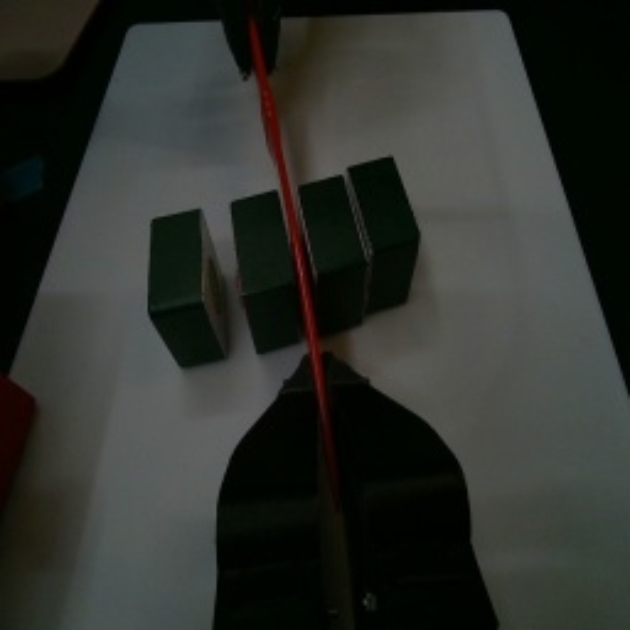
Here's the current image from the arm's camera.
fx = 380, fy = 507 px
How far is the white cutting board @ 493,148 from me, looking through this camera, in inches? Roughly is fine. About 8 inches.
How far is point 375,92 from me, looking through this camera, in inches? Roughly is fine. About 8 inches.
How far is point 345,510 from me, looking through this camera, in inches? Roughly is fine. About 4 inches.
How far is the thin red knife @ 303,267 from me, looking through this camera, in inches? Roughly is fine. About 5 inches.
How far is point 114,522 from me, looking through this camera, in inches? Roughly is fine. About 5 inches.
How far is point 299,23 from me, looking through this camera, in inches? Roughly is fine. About 10 inches.
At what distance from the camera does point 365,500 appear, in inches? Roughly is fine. Its depth is about 3 inches.
